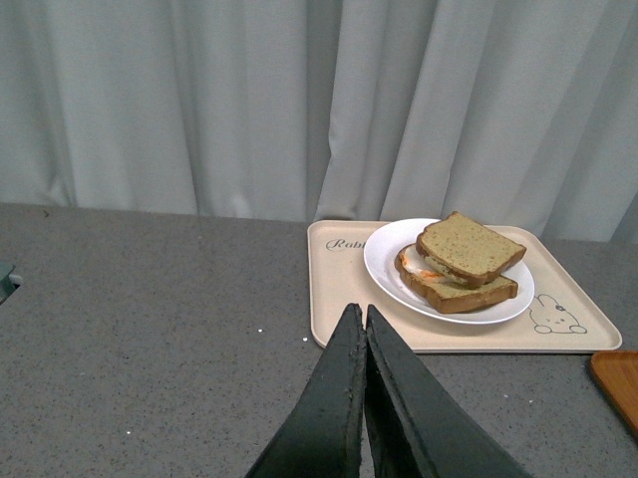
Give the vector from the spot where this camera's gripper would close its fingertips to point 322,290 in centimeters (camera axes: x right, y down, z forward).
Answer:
(-0.5, 4.2, 42.4)

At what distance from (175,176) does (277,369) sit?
371 mm

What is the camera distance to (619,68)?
550 millimetres

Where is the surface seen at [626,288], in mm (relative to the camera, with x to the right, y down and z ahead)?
(460, 65, 589)

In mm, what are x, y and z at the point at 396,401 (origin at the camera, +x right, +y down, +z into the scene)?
(13, 27, 68)

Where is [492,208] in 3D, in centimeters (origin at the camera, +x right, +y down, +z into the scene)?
(28.7, -5.9, 65.3)

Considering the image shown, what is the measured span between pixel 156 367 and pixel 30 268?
0.266m

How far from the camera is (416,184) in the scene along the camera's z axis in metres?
0.622

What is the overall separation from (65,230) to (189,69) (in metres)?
0.311

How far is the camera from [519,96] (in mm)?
545

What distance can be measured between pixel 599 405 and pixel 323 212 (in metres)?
0.433

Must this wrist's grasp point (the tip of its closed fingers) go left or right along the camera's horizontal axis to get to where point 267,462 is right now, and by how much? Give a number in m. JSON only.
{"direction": "left", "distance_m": 0.017}

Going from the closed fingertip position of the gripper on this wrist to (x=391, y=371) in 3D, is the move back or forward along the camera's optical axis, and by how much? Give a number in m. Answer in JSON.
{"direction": "back", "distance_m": 0.028}

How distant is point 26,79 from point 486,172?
68.9cm

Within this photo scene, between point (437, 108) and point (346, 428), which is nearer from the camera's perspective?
point (346, 428)

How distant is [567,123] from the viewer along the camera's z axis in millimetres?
579

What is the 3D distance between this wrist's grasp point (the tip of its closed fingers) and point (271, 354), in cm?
35.2

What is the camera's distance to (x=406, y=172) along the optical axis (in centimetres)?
60.8

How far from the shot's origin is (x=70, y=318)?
458mm

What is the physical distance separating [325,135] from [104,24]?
1.056 ft

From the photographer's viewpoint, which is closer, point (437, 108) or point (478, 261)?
point (478, 261)

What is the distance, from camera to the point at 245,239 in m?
0.620

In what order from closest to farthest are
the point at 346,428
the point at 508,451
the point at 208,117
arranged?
the point at 346,428 < the point at 508,451 < the point at 208,117

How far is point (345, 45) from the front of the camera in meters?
0.497

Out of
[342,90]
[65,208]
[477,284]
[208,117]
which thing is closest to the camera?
[477,284]

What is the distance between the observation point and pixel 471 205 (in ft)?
2.137

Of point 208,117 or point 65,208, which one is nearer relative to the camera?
point 208,117
